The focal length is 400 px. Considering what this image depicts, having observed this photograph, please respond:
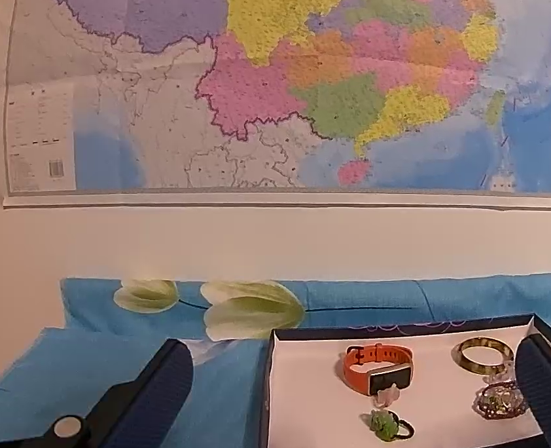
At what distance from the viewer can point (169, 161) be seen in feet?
1.524

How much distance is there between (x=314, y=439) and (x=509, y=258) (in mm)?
348

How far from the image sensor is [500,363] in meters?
0.344

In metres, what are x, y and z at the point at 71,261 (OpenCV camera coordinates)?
(-0.287, 0.050, 0.507)

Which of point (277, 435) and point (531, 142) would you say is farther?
point (531, 142)

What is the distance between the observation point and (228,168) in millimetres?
460

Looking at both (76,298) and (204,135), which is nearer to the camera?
(204,135)

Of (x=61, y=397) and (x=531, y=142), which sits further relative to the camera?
(x=531, y=142)

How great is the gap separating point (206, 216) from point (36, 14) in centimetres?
38.4

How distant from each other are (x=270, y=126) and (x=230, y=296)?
201 mm

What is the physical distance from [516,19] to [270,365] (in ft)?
1.583

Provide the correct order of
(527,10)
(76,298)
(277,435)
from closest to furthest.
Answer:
(277,435) → (527,10) → (76,298)

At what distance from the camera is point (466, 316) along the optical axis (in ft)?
1.448

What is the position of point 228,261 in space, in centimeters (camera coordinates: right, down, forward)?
(-5.8, 4.5, 48.5)

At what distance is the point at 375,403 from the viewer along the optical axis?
0.313 meters

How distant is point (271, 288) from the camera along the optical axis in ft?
1.546

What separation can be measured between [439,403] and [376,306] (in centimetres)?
16.5

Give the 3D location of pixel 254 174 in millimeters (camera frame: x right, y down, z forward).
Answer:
(-25, -56, 460)

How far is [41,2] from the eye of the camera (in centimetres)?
43.0

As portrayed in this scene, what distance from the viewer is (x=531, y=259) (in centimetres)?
45.3

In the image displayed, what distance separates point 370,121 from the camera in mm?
433

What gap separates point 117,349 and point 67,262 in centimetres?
17.4

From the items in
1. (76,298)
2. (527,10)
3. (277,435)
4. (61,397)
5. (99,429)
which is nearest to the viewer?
(99,429)
